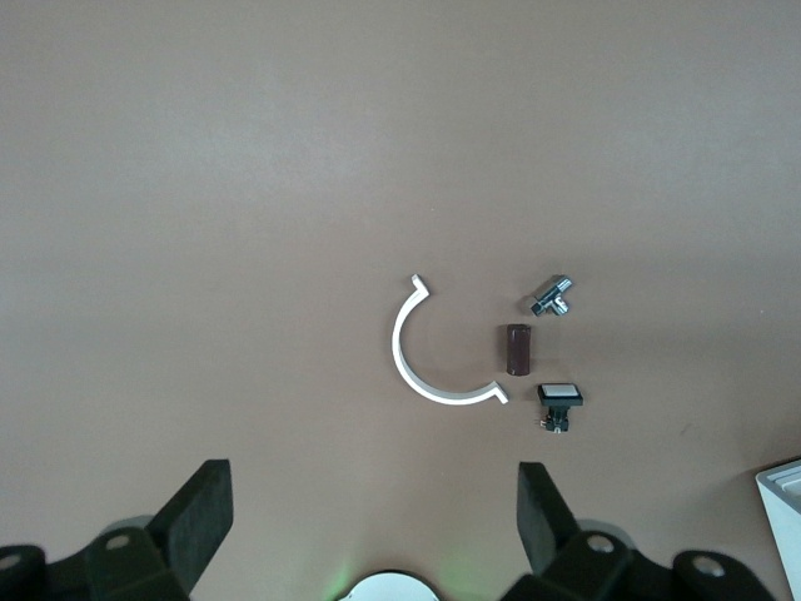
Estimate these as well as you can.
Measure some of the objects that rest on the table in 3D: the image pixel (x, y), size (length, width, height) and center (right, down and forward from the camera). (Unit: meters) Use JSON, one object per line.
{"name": "black plastic part", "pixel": [558, 407], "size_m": [0.066, 0.050, 0.034], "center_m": [0.203, 0.138, 0.622]}
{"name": "white curved plastic part", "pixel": [492, 390], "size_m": [0.195, 0.093, 0.020], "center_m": [0.044, 0.073, 0.628]}

